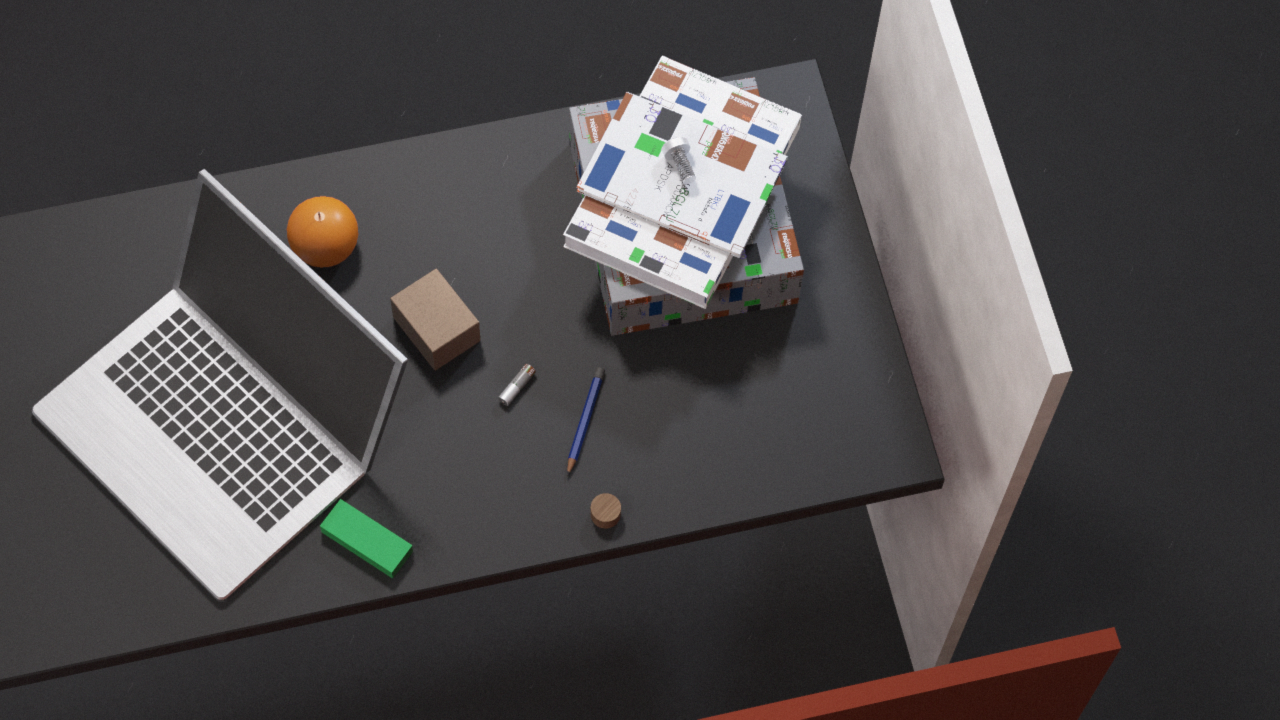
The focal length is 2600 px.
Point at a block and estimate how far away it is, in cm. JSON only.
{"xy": [366, 538], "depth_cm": 274.8}
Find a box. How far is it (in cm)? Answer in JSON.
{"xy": [435, 319], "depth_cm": 282.2}
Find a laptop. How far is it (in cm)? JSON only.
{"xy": [231, 400], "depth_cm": 281.7}
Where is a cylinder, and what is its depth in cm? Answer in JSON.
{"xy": [605, 510], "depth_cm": 276.6}
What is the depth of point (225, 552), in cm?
274.6
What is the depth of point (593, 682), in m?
3.56
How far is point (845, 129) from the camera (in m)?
3.93
